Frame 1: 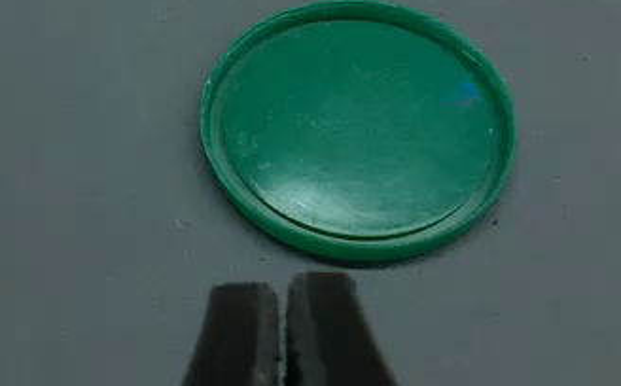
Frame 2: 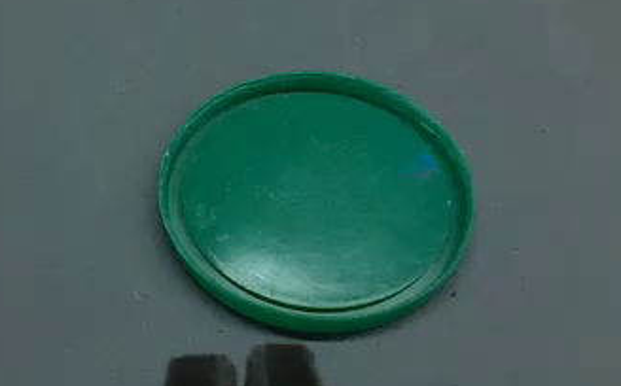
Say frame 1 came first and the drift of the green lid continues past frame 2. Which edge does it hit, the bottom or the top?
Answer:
the bottom
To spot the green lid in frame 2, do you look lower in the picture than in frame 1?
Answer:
yes
